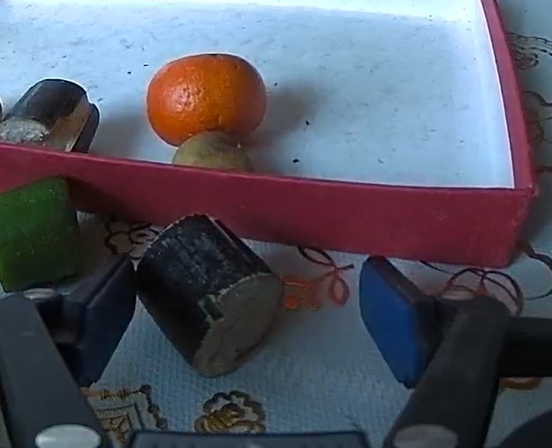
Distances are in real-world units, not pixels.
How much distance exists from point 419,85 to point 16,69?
0.203 metres

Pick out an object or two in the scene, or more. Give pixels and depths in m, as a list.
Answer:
- dark cut cylinder [212,292]: 0.131 m
- red tray [307,185]: 0.174 m

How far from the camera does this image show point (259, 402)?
6.37 inches

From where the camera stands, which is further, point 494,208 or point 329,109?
point 329,109

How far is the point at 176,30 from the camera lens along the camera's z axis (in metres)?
0.310

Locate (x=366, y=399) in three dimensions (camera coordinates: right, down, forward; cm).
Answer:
(2.5, 4.8, 16.1)

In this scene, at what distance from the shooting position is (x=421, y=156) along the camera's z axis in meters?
0.231

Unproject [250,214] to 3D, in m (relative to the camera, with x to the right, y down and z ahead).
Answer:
(-0.008, -0.003, 0.190)

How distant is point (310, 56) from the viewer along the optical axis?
0.938 feet

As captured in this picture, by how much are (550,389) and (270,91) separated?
176 millimetres

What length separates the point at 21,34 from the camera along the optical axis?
31.7cm

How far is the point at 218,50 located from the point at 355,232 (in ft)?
0.486

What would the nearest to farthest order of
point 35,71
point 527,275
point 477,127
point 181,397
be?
point 181,397 < point 527,275 < point 477,127 < point 35,71

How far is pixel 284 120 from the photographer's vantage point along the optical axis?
9.80 inches

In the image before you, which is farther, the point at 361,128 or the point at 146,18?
the point at 146,18

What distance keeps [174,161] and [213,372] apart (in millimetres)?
72

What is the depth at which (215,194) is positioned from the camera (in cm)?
18.5

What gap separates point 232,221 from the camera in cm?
19.4
